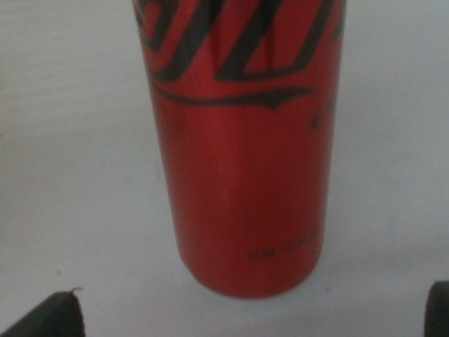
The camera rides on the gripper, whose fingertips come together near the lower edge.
gripper move toward the red soda can located at <239, 21> ... left 0 centimeters / up 6 centimeters / forward 3 centimeters
